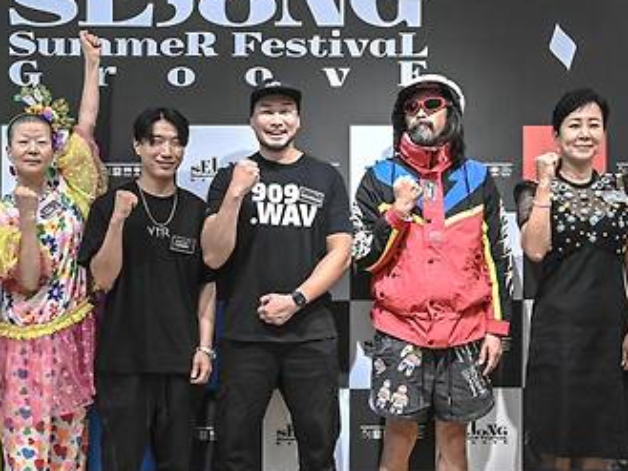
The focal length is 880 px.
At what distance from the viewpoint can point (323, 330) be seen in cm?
283

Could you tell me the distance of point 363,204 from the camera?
2923mm

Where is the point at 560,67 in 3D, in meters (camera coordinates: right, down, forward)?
(0.87, -0.59, 3.25)

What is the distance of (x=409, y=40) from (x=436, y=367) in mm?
1182

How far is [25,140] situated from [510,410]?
190 centimetres

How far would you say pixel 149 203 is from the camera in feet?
9.11

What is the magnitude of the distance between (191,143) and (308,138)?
1.36ft

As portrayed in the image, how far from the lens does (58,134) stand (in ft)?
9.17

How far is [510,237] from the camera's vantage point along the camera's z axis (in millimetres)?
3204

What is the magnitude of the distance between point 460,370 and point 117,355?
1092mm

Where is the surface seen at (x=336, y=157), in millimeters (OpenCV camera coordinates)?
(78, -275, 3168)

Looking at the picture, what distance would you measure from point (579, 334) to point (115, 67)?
5.94ft

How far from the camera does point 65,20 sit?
311cm

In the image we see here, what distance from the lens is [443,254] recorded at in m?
2.84

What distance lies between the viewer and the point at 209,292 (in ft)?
9.36

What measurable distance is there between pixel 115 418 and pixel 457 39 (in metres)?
1.79

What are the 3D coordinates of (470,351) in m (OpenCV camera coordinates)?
(0.50, 0.38, 2.85)

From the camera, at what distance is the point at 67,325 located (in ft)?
8.92
